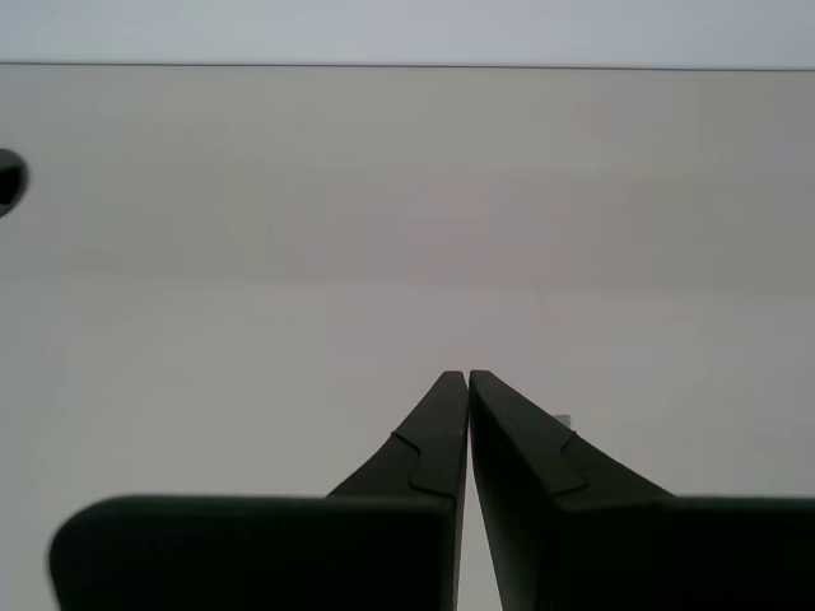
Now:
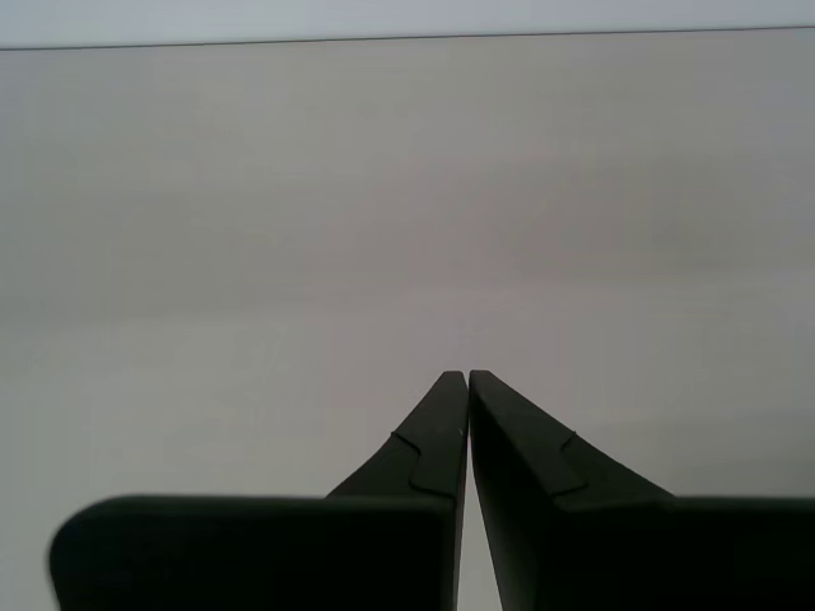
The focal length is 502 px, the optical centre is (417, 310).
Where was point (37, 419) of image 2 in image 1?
[168, 385]
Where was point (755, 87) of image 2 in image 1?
out of view
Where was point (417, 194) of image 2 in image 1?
[518, 214]
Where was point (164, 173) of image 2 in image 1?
[288, 176]
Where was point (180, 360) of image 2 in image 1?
[290, 348]
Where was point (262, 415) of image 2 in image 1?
[359, 407]
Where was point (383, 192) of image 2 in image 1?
[487, 210]
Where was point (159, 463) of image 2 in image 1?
[266, 439]
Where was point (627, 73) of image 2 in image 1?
[744, 106]
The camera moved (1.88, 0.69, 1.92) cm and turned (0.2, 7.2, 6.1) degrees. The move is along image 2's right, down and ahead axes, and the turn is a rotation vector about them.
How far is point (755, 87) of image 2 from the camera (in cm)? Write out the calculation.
Match in image 1: out of view, so can't triangulate
Depth by eye ≈ 36.3 cm
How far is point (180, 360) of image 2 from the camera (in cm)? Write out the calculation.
Match in image 1: (290, 348)
Lens distortion: small
With the camera's turn undone = (290, 348) rotated by (-0.2, -7.2, -6.1) degrees = (226, 369)
Parallax in x = 226 - 180 = 46 px
Pixels from centre = 226 - 417 = -191 px
Depth = (focal length × move right - pixels from centre × move ahead) / parallax = (502 × 1.88 - (-191) × 1.92) / 46 = (943.76 - (-366.72)) / 46 = 1310.48 / 46 = 28.5 cm
